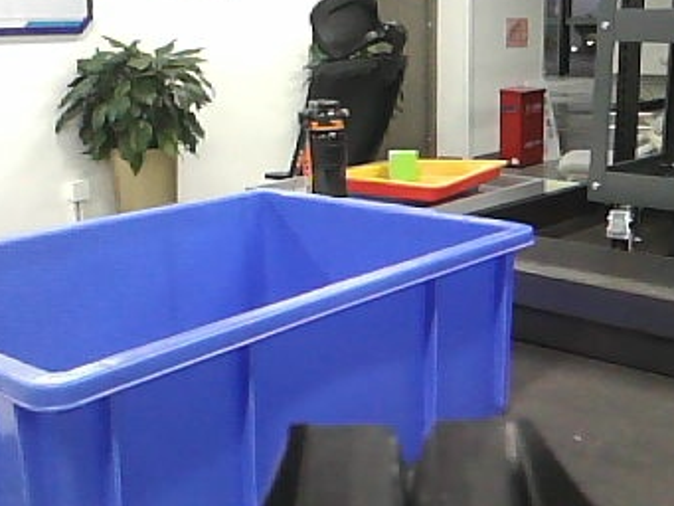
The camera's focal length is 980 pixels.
Relative to the spot at (309,414), how far back does the spot at (574,331) sit? In inches, please.
Approximately 12.0 inches.
Relative to the spot at (499,505), how far back does the spot at (362,293) sit? In inches, please.
Approximately 22.7 inches.
Relative to the spot at (265,376), how far back does the spot at (607,402) sit? In inches, please.
Approximately 9.6 inches.
